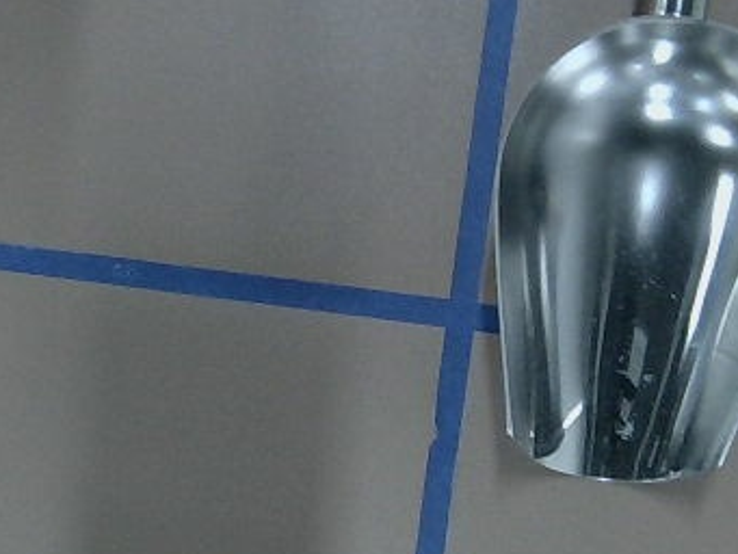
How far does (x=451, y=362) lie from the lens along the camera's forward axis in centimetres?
34.7

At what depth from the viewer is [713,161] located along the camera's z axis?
0.304 meters

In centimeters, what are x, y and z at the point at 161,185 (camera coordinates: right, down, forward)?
(-7.4, -3.3, 35.8)

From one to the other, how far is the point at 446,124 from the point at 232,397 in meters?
0.122

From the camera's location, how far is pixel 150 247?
0.356m

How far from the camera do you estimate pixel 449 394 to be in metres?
0.346

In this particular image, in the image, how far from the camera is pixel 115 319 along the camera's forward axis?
1.165ft

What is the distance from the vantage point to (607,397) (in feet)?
1.041

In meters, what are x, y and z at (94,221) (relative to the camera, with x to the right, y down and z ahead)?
(-0.099, -0.020, 0.358)

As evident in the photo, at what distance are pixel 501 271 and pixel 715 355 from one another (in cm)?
7.1

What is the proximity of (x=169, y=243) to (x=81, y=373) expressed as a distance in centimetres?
5.6

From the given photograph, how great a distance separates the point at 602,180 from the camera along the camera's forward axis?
0.309 m

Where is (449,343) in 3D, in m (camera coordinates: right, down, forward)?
(0.028, 0.023, 0.348)

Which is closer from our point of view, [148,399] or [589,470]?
[589,470]

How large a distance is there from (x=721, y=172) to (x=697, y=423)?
0.256ft

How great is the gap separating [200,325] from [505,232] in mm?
113

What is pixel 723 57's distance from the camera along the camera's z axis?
0.304 m

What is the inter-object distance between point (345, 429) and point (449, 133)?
11.0cm

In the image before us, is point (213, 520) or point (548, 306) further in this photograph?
point (213, 520)

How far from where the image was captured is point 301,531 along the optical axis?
0.345 metres

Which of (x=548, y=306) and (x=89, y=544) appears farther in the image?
(x=89, y=544)
